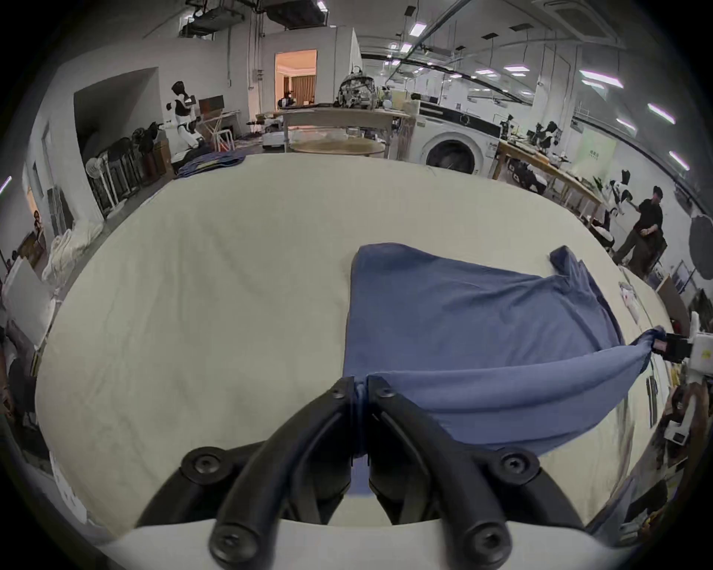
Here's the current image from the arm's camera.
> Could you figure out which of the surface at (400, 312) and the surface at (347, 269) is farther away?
surface at (347, 269)
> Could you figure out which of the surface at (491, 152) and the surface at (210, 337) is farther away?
surface at (491, 152)
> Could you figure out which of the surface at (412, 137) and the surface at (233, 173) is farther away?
surface at (412, 137)
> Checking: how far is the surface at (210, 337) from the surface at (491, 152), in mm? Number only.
1649
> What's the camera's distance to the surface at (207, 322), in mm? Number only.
219
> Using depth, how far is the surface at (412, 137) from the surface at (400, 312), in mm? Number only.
1270
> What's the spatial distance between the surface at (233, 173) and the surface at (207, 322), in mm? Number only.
554
